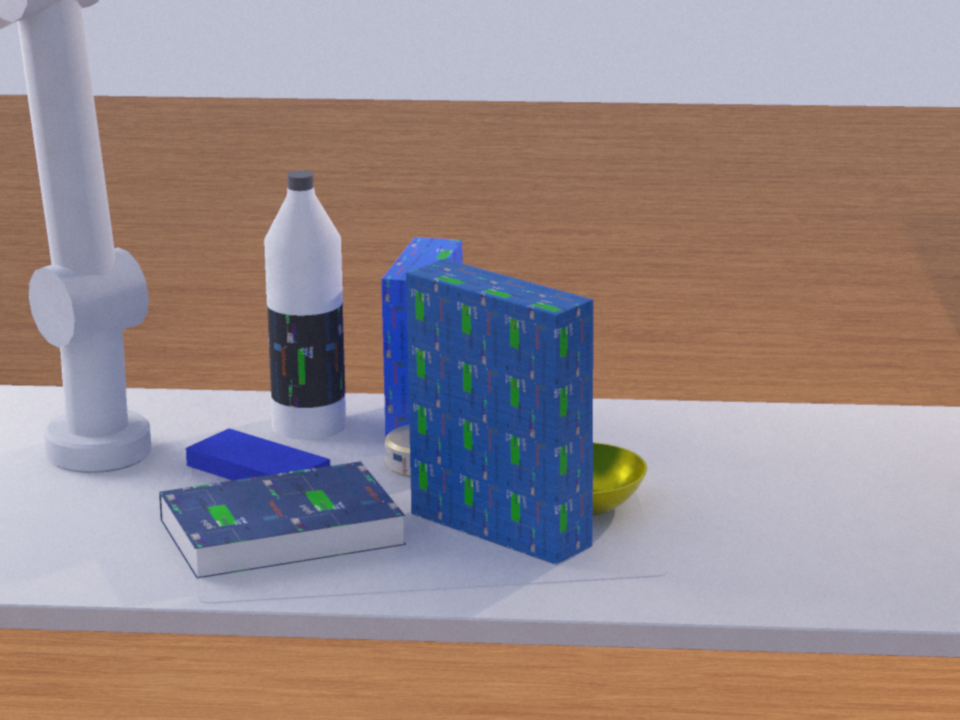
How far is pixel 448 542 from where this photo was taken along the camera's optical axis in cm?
292.7

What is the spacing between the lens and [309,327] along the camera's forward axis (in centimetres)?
315.1

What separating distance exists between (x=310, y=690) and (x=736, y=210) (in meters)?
2.60

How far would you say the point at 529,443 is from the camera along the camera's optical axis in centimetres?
284.6

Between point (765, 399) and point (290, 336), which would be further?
point (765, 399)

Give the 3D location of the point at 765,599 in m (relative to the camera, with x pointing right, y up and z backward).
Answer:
(0.291, -0.244, -2.792)

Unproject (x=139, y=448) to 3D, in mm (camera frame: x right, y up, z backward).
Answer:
(-390, -101, -3132)

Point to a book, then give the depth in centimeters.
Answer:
(280,519), 290.2 centimeters

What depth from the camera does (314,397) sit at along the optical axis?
318.3cm

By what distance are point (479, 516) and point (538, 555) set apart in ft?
0.28

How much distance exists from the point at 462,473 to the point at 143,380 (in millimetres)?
2755

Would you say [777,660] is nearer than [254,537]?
No

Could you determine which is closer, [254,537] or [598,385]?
[254,537]

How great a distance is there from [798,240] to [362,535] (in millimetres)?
3622

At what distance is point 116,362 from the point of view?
3108 mm

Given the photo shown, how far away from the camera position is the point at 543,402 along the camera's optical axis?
110.86 inches

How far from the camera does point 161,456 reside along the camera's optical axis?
3.16 meters

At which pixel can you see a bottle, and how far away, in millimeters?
[305, 316], 3145 millimeters

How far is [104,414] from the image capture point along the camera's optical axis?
311.7 cm
